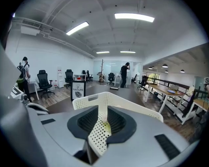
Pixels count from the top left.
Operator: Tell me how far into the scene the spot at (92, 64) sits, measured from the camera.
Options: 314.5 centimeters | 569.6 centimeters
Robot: 569.6 centimeters
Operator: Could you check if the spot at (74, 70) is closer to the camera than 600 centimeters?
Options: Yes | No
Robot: Yes
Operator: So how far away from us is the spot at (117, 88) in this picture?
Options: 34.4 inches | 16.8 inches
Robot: 34.4 inches
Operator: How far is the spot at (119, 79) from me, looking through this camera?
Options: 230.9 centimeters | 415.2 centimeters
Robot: 415.2 centimeters
